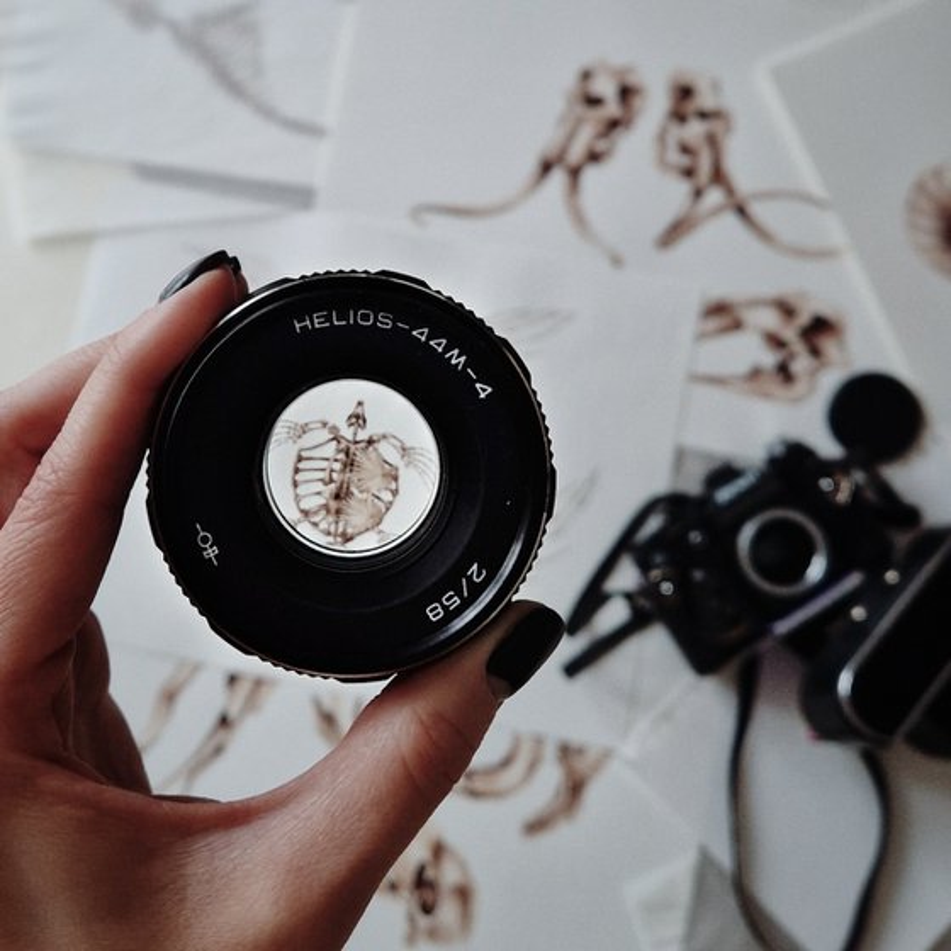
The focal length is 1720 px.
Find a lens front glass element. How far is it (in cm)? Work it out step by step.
Location: (352, 467)
Endpoints: (320, 384), (384, 551)
Apparent span = sqrt((384 - 320)^2 + (551 - 384)^2) = 179 px
Real span ≈ 2.7 cm
Distance = focal length * real span / apparent span = 1720 * 2.7 / 179 = 25.9 cm
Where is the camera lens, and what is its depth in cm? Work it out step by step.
Location: (348, 476)
Endpoints: (236, 646), (461, 306)
Apparent span = sqrt((461 - 236)^2 + (646 - 306)^2) = 408 px
Real span ≈ 6.1 cm
Distance = focal length * real span / apparent span = 1720 * 6.1 / 408 = 25.7 cm
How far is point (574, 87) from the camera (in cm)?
38.8
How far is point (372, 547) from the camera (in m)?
0.262
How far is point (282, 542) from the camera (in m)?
0.259
